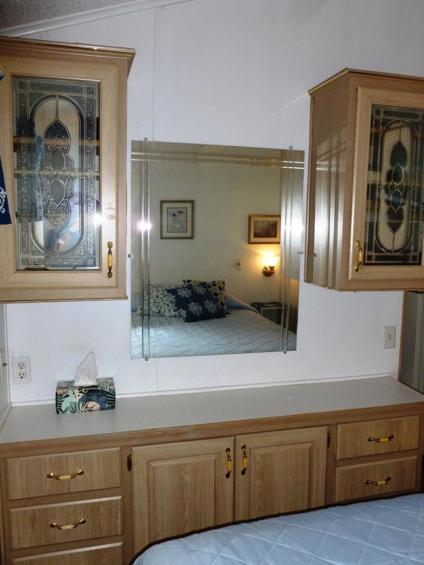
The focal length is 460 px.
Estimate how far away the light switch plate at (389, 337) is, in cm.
227.2
